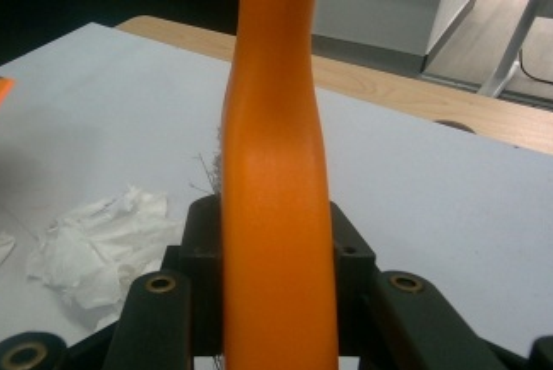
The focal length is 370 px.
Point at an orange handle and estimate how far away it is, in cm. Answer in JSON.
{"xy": [279, 285], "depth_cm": 7.3}
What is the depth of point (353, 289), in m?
0.079
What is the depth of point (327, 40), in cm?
185.1
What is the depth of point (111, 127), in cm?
38.5
